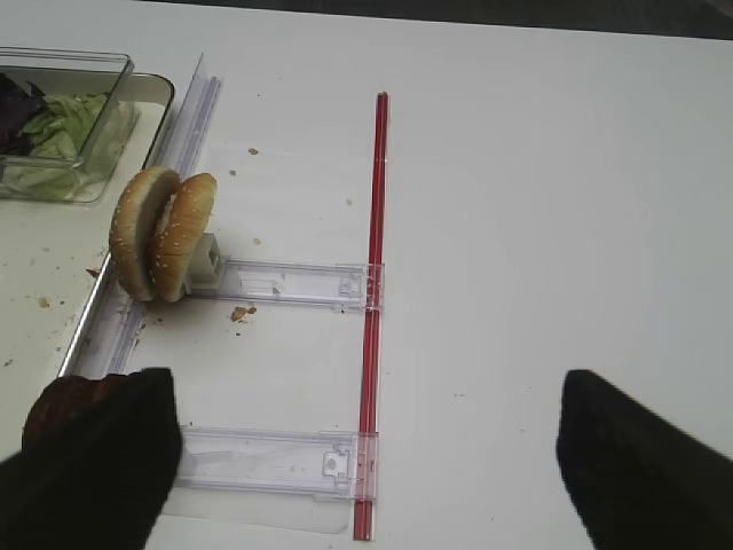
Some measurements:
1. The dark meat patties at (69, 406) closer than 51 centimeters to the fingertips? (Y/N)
Y.
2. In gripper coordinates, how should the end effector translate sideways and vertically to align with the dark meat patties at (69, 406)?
Left by 15.1 centimeters, down by 10.1 centimeters.
